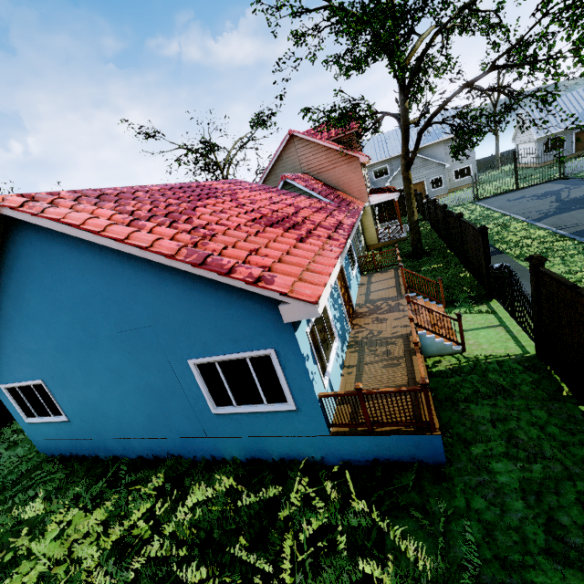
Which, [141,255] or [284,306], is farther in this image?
[141,255]

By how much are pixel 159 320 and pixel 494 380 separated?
7611mm

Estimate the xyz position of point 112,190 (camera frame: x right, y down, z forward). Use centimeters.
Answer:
(-466, -264, 758)

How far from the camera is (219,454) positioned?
700cm

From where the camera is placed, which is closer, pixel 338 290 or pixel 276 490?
pixel 276 490

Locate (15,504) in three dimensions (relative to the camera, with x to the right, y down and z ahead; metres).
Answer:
(-7.54, 5.77, 7.95)

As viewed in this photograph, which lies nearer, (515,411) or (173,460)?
(515,411)

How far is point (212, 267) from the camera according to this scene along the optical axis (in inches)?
187

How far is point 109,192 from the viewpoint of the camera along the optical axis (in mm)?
7480

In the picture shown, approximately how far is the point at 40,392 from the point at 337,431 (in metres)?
8.29

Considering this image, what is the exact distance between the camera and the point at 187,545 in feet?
17.8

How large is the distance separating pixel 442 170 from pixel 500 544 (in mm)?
36687

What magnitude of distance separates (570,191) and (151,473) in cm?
2946

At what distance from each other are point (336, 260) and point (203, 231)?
111 inches

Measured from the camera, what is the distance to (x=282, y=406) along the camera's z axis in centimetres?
584

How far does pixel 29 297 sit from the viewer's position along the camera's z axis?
265 inches

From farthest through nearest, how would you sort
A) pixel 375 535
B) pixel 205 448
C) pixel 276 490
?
pixel 205 448, pixel 276 490, pixel 375 535

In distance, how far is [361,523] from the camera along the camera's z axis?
4965 mm

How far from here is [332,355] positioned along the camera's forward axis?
7.02 metres

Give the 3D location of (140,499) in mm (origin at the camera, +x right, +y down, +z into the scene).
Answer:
(-3384, 4652, 6543)

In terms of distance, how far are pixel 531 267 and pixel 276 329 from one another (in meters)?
5.80

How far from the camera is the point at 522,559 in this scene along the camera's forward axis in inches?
152

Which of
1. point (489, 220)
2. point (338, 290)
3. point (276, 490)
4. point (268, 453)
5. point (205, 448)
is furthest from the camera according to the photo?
point (489, 220)
